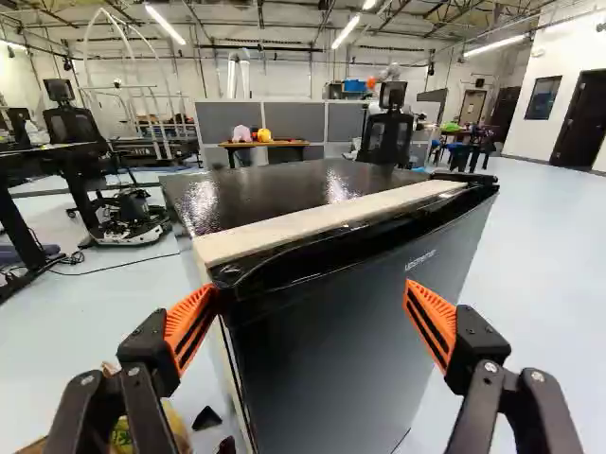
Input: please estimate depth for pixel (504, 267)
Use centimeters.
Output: 154.9 centimeters
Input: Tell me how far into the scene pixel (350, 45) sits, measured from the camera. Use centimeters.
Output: 662.1 centimeters
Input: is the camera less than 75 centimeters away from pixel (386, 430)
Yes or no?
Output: yes
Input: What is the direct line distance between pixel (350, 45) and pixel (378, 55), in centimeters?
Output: 92.5 centimeters
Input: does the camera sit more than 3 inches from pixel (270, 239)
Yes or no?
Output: yes
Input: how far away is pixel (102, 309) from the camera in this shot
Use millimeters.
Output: 1174 millimeters
